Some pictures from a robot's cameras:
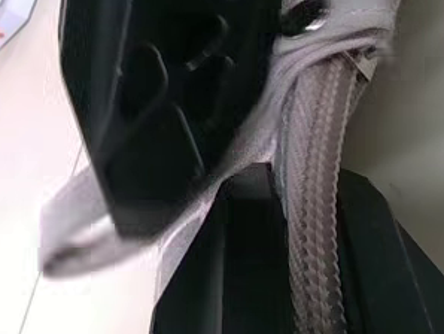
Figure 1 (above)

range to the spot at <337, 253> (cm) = 6.9
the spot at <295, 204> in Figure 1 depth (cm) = 6.9
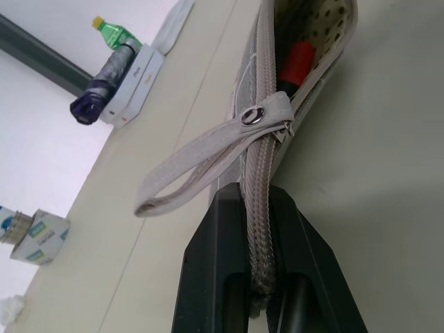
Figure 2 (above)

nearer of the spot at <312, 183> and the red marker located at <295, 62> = red marker located at <295, 62>
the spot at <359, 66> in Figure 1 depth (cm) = 7.2
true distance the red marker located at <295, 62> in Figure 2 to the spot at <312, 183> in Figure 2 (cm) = 6.6
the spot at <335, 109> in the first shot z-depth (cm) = 6.9
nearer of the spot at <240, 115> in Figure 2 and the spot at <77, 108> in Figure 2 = spot at <240, 115> in Figure 2
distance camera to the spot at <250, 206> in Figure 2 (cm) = 7.0
